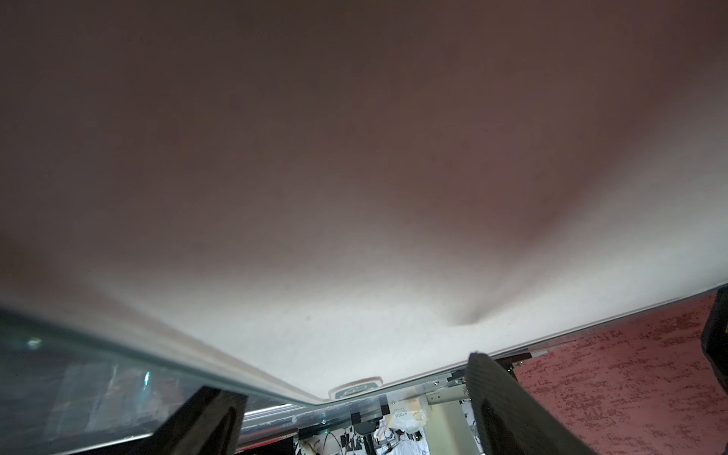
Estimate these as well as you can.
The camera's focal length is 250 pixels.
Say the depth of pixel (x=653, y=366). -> 52.1 cm
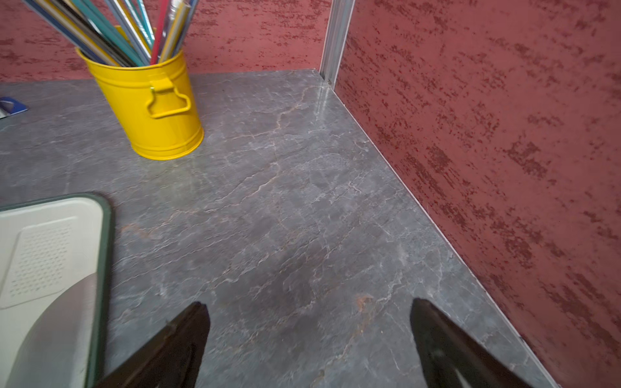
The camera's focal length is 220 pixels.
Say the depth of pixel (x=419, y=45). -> 31.7 cm
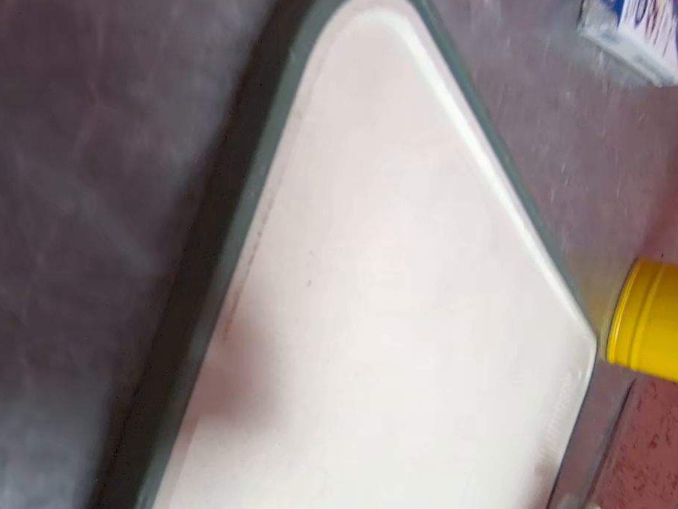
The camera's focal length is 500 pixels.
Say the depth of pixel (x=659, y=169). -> 50.3 cm
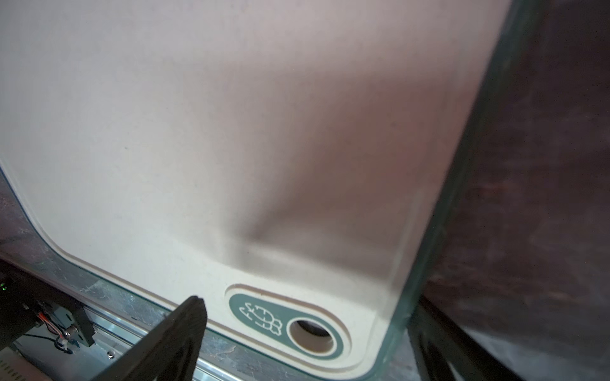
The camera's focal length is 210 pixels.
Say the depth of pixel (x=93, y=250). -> 17.0 cm
